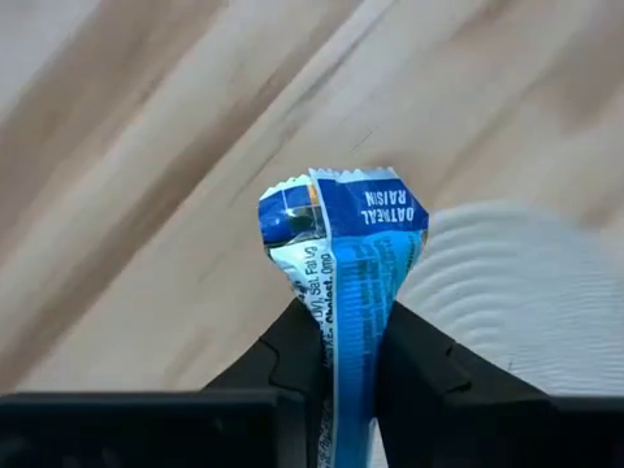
From the lens, the surface at x=551, y=160 is about 8.6 inches away.
From the lens, the slim blue-and-silver wrapped granola bar at x=343, y=260 is about 3.0 inches away.
From the lens, the surface at x=290, y=104 is about 7.9 inches away.
